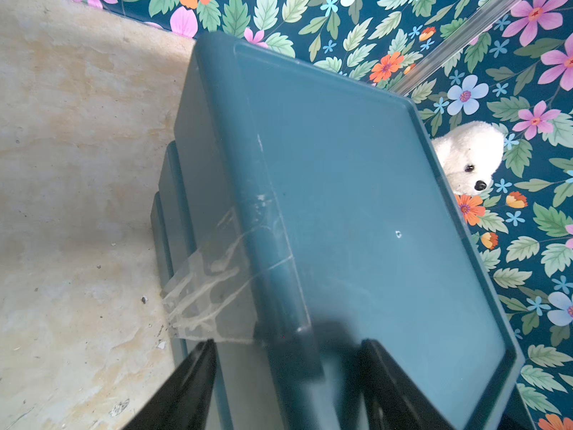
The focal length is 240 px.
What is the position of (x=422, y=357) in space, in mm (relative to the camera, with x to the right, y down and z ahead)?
(69, 68, 119)

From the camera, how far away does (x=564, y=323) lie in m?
0.50

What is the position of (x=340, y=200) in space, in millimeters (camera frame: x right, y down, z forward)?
(28, -7, 125)

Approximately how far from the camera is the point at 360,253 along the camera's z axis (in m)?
0.12

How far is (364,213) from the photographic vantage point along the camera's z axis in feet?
0.43

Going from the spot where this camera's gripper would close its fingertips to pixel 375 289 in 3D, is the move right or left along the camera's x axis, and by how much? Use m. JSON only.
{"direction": "right", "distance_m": 0.042}

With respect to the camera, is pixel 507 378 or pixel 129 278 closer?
pixel 507 378

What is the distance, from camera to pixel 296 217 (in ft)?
0.35

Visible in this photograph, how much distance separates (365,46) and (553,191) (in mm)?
501

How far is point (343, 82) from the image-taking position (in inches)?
6.39

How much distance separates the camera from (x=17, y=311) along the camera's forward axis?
0.20m

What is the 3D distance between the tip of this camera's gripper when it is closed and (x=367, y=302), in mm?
42

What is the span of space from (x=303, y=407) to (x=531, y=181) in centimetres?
71.3

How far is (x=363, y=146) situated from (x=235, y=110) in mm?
86

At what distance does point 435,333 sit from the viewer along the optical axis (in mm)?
132

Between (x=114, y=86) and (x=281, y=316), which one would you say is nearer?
(x=281, y=316)

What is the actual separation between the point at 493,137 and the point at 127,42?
0.60 m

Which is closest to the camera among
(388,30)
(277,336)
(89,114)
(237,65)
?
(277,336)

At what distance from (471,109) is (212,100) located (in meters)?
0.73

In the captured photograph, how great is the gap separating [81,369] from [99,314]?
0.139 ft

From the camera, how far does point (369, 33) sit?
1.696 feet

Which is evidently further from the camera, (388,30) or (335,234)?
(388,30)

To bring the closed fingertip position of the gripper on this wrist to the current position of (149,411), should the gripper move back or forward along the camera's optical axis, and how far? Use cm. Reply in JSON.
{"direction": "back", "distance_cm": 3.3}

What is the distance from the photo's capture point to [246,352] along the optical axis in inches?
3.62

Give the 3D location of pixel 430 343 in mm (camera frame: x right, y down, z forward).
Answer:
(78, 65, 126)

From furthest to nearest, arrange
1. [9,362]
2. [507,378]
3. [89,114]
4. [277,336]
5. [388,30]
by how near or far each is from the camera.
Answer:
[388,30]
[89,114]
[9,362]
[507,378]
[277,336]

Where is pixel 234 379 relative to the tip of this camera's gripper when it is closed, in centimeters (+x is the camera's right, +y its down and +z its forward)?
(-2.5, 1.6, 0.9)
